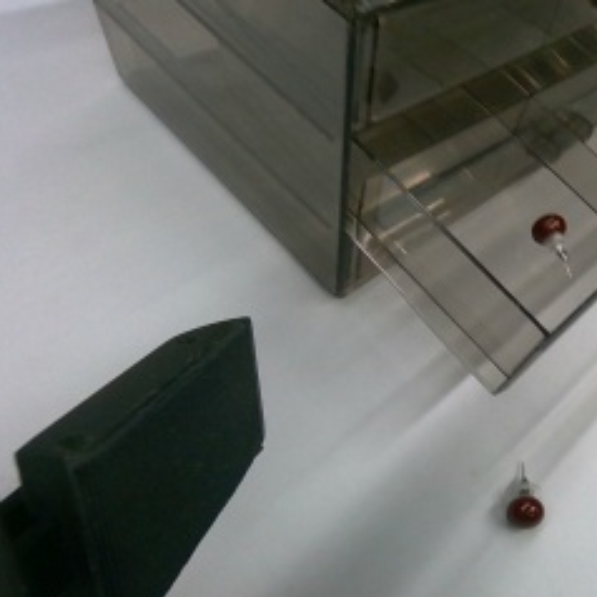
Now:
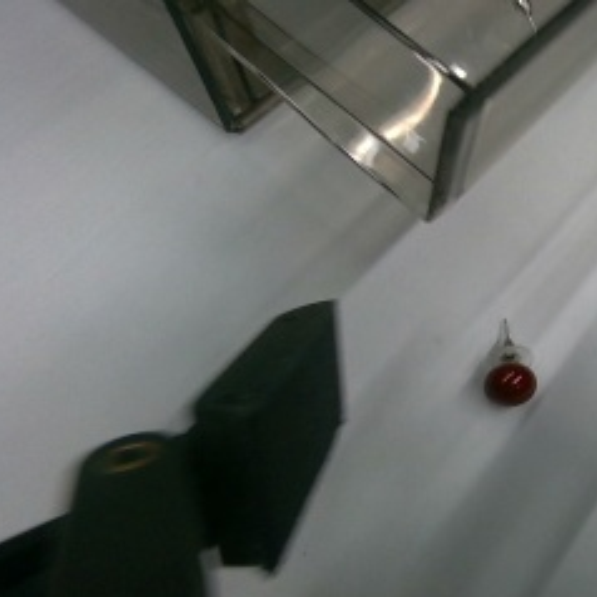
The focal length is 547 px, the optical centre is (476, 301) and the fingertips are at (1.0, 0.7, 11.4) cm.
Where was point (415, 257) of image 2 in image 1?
[460, 407]
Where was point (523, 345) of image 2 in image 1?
[535, 482]
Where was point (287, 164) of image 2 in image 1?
[374, 324]
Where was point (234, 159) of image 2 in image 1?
[334, 317]
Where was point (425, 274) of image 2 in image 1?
[466, 421]
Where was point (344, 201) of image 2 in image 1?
[412, 358]
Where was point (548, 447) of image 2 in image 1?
[549, 564]
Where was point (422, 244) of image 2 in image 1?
[466, 398]
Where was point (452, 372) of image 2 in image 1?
[481, 499]
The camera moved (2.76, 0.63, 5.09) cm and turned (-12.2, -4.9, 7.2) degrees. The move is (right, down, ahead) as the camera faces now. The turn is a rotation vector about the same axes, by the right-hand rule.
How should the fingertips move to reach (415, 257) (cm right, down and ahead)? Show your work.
Match in image 1: (460, 407)
Lens distortion: small
Corrected for the turn = (460, 407) rotated by (12.2, 4.9, -7.2) degrees = (513, 288)
Disparity in x = 513 - 415 = 98 px
Pixels from centre = 513 - 476 = 37 px
Depth = (focal length * move right - pixels from centre * move ahead) / disparity = (547 * 2.76 - 37 * 5.09) / 98 = (1509.72 - 188.33) / 98 = 1321.39 / 98 = 13.5 cm
Right of the camera = (x - centre x) * depth / focal length = (415 - 476) * 13.5 / 547 = -1.5 cm
Down from the camera = (y - centre y) * depth / focal length = (257 - 301) * 13.5 / 547 = -1.1 cm
Offset = (right, down, depth) - fingertips = (-1.5, -1.1, 13.5) - (1.0, 0.7, 11.4) = (-2.5, -1.8, 2.1) cm
Between the fingers? no
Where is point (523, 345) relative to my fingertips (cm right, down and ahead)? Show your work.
Match in image 1: (535, 482)
Lens distortion: small
Corrected for the turn = (535, 482) rotated by (12.2, 4.9, -7.2) degrees = (594, 350)
Disparity in x = 594 - 523 = 71 px
Pixels from centre = 594 - 476 = 118 px
Depth = (focal length * move right - pixels from centre * move ahead) / disparity = (547 * 2.76 - 118 * 5.09) / 71 = (1509.72 - 600.62) / 71 = 909.1 / 71 = 12.8 cm
Right of the camera = (x - centre x) * depth / focal length = (523 - 476) * 12.8 / 547 = 1.1 cm
Down from the camera = (y - centre y) * depth / focal length = (345 - 301) * 12.8 / 547 = 1.0 cm
Offset = (right, down, depth) - fingertips = (1.1, 1.0, 12.8) - (1.0, 0.7, 11.4) = (0.1, 0.3, 1.4) cm
Between the fingers? maybe
